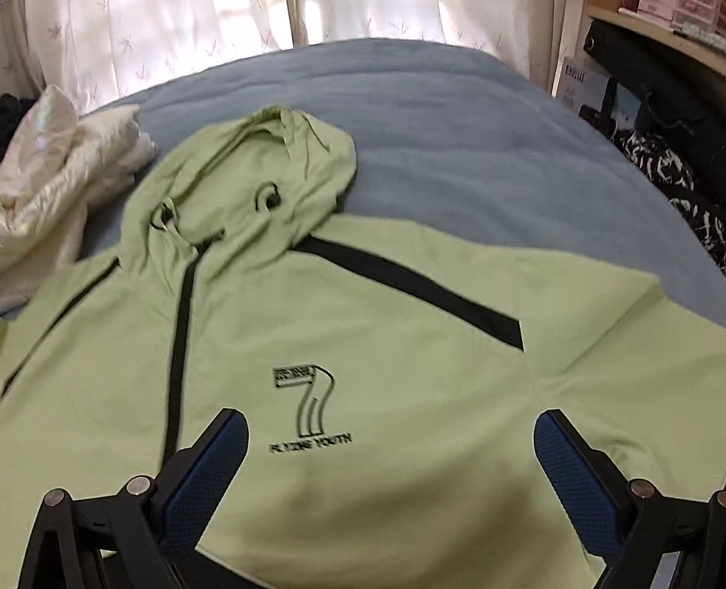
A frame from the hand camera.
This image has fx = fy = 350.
| d(pixel (x=174, y=414), the bed near (x=446, y=118)) | 48.6cm |
| estimated depth of the bed near (x=446, y=118) | 45.3cm |
| distance from camera to pixel (x=607, y=202) | 32.6cm |
| depth at the hoodie near (x=333, y=339) | 23.3cm |
| estimated depth of pixel (x=248, y=350) | 23.0cm |
| range to pixel (x=625, y=105) | 63.2cm |
| depth of pixel (x=474, y=456) | 16.8cm |
| lens-to-pixel (x=144, y=241) distance | 29.5cm |
